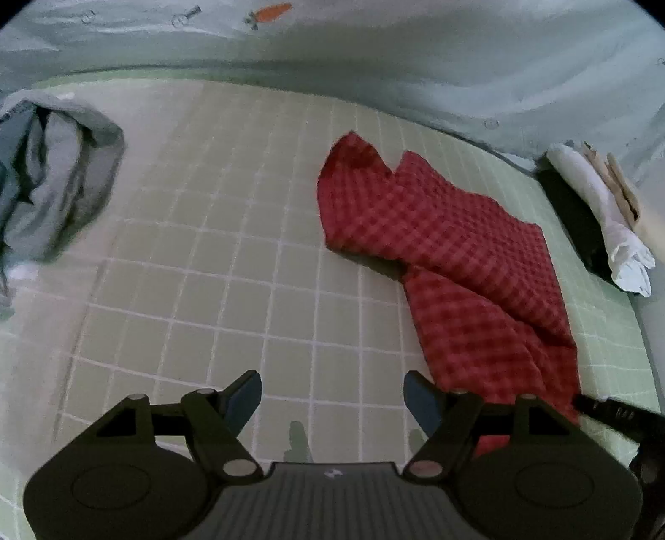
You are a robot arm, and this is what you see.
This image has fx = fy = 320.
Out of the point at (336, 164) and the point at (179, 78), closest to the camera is the point at (336, 164).
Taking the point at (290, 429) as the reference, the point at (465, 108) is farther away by 299 mm.
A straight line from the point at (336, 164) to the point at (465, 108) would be 336 mm long.
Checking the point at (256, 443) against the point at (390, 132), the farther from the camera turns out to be the point at (390, 132).
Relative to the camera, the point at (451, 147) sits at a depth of 521 mm.
